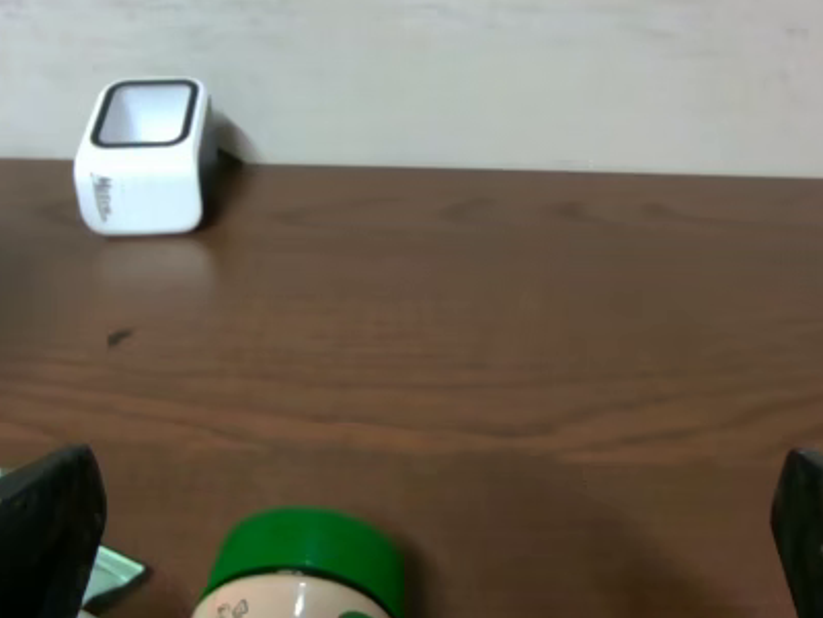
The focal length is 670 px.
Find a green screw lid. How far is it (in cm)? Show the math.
Pixel: (310, 541)
Opposite edges: (223, 545), (401, 573)
Apparent span = √((401 − 223)² + (573 − 545)²) = 180 px
Actual span ≈ 5.9 cm
Distance from the camera = focal length × actual span ÷ apparent span = 670 × 5.9 ÷ 180 = 22.0 cm
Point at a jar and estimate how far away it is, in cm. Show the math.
Pixel: (306, 582)
Opposite edges: (212, 571), (401, 571)
Apparent span = 401 − 212 = 189 px
Actual span ≈ 6.0 cm
Distance from the camera = focal length × actual span ÷ apparent span = 670 × 6.0 ÷ 189 = 21.3 cm
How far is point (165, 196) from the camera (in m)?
0.492
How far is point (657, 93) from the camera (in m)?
0.584
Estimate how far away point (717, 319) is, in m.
0.422
